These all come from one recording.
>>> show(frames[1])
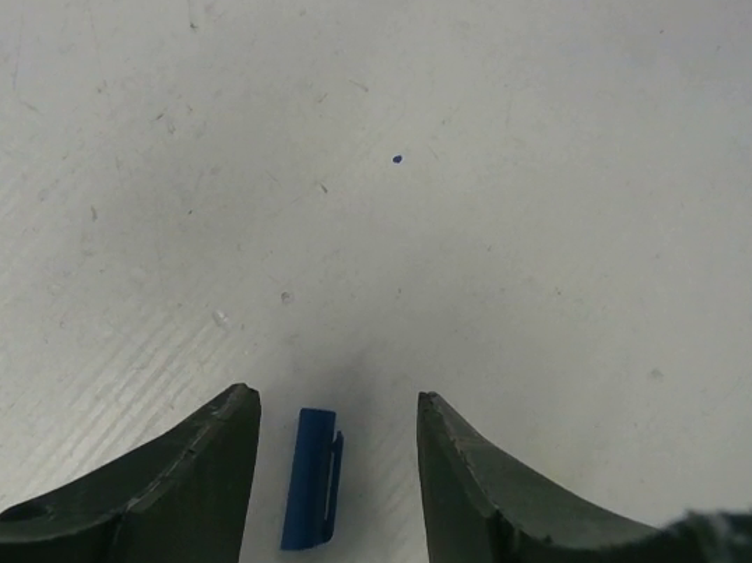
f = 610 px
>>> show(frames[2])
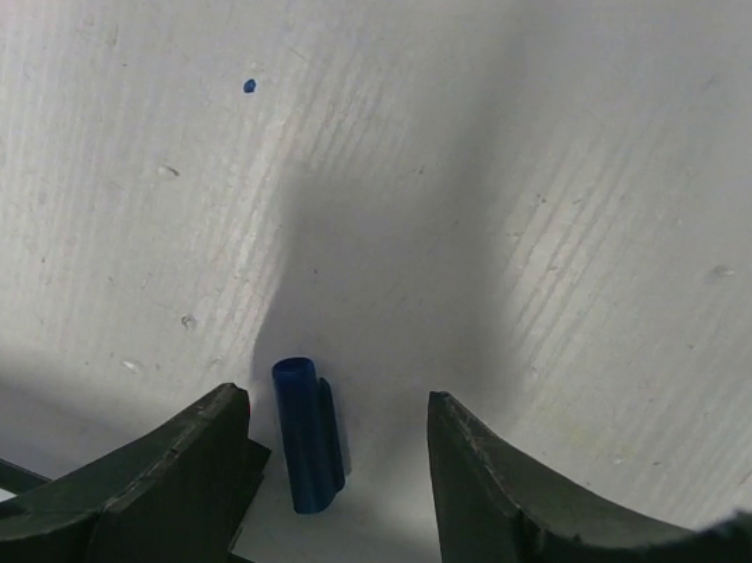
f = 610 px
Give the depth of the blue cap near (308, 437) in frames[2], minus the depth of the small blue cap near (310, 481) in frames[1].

-28 millimetres

